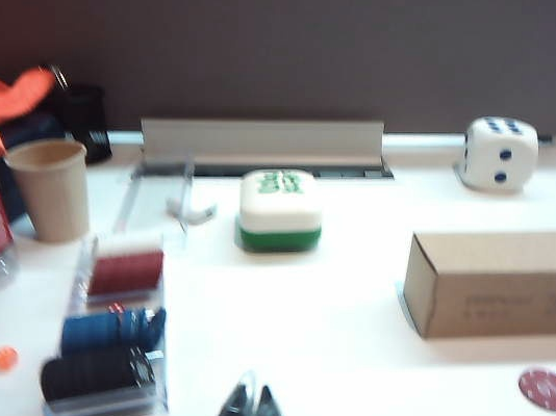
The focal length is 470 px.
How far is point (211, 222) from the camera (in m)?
0.552
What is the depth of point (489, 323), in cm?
38.7
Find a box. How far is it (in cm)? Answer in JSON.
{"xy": [512, 282], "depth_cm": 36.9}
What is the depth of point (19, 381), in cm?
34.2
